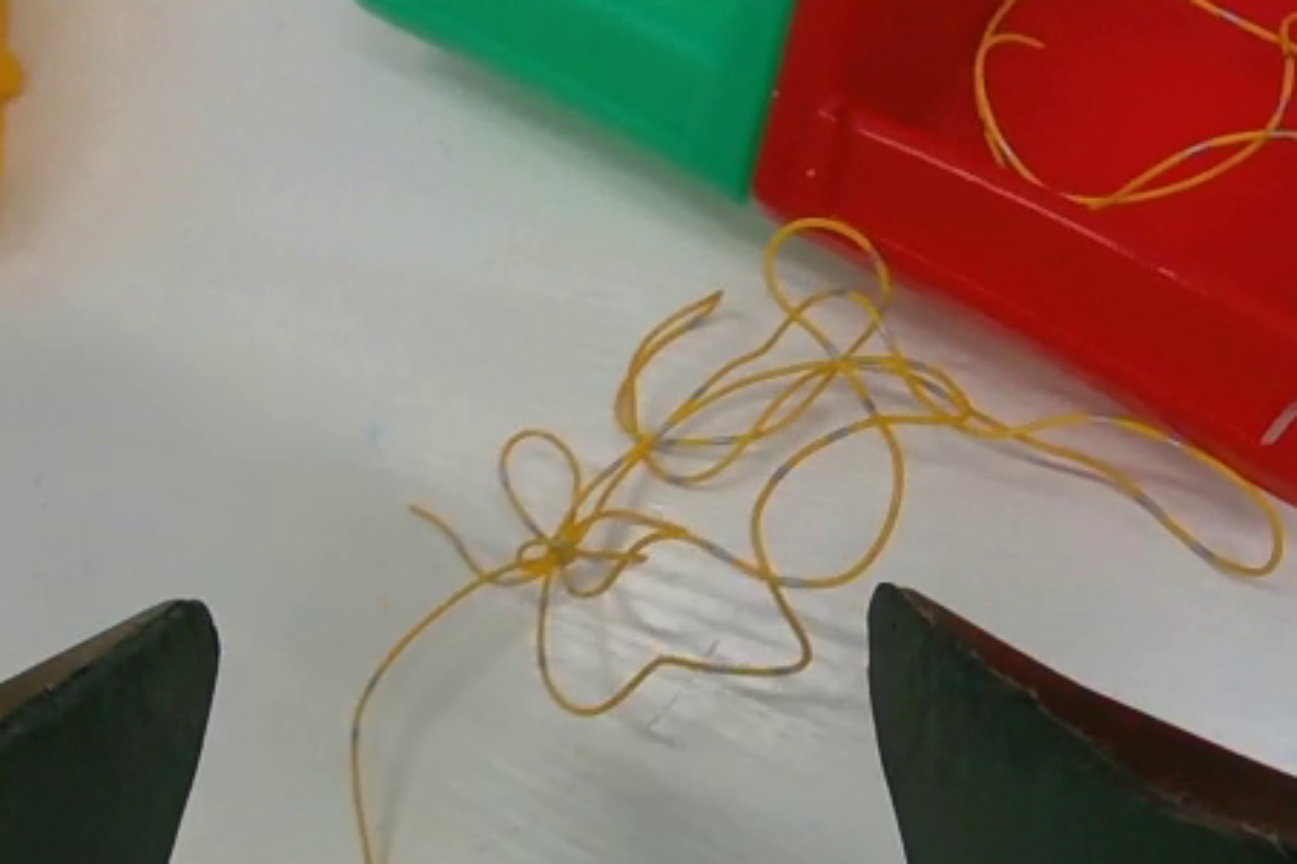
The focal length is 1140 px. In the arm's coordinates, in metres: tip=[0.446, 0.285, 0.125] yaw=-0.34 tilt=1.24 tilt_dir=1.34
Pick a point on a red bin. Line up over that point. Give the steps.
Red bin: at (1088, 268)
Where the gripper would land: (701, 716)
Gap right in the image ~ 0.081 m
Gap up in the image ~ 0.065 m
Image right, in the arm's axes = (cos(yaw), sin(yaw)) = (cos(-0.34), sin(-0.34)) = (0.943, -0.333)
Image up, in the arm's axes = (-sin(yaw), cos(yaw)) = (0.333, 0.943)
Move = gap right * image right + gap up * image up = 0.081 * (0.943, -0.333) + 0.065 * (0.333, 0.943) = (0.098, 0.034) m
Goal = tip + move = (0.446, 0.285) + (0.098, 0.034) = (0.544, 0.319) m
Distance to move = sqrt(0.098**2 + 0.034**2) = 0.104 m
Lined up before moving (within 0.02 m)? 0.104 >= 0.02, so no
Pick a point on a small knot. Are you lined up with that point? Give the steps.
Small knot: at (566, 546)
Where the gripper would land: (701, 716)
Gap right in the image ~ -0.029 m
Gap up in the image ~ 0.039 m
Image right, in the arm's axes = (cos(yaw), sin(yaw)) = (cos(-0.34), sin(-0.34)) = (0.943, -0.333)
Image up, in the arm's axes = (-sin(yaw), cos(yaw)) = (0.333, 0.943)
Move = gap right * image right + gap up * image up = -0.029 * (0.943, -0.333) + 0.039 * (0.333, 0.943) = (-0.014, 0.046) m
Goal = tip + move = (0.446, 0.285) + (-0.014, 0.046) = (0.432, 0.331) m
Distance to move = sqrt((-0.014)**2 + 0.046**2) = 0.048 m
Lined up (within 0.02 m)? 0.048 >= 0.02, so no
